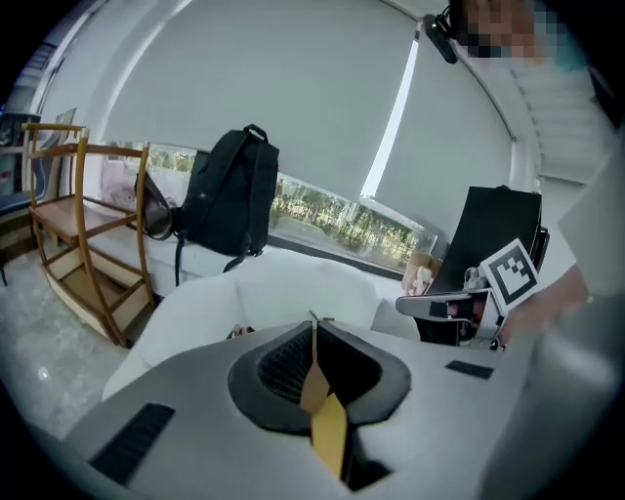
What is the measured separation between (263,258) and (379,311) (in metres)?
0.419

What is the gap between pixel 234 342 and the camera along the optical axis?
0.218 ft

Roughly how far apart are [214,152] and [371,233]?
112.1 cm

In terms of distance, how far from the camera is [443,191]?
2.354ft

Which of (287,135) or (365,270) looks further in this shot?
(365,270)

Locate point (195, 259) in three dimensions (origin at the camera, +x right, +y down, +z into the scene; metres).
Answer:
(-0.427, 0.037, 0.452)

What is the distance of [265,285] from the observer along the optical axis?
0.352m

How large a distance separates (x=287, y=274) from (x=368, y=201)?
22.78 inches

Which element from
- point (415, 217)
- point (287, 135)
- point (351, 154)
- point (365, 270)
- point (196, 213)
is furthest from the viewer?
point (365, 270)

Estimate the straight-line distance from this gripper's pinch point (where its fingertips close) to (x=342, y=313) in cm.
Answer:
34.1

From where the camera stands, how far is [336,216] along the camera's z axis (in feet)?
3.533

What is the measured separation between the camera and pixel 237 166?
48.4 cm

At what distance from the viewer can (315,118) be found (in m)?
0.542

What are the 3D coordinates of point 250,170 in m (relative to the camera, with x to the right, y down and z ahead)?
(-0.242, -0.303, 0.502)

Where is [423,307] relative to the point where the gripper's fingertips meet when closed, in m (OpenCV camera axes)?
(0.135, 0.022, 0.049)

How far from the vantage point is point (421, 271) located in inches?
27.87

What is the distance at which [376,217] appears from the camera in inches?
42.74

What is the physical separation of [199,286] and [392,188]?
2.813 feet

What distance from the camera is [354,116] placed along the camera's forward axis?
0.557 meters

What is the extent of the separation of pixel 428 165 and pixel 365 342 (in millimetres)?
1002

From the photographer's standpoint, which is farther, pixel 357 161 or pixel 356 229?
pixel 356 229

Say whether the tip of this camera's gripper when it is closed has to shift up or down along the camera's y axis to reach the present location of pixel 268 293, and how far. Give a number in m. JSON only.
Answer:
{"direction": "down", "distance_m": 0.057}

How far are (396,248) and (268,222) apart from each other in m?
1.057

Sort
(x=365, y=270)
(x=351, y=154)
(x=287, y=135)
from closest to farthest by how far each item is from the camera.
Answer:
(x=287, y=135) < (x=351, y=154) < (x=365, y=270)

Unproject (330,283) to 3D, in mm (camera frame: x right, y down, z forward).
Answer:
(51, 103, 427)

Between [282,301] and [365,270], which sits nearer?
[282,301]

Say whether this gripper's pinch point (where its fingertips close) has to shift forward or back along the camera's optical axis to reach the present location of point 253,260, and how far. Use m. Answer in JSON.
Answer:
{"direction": "forward", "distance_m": 0.263}
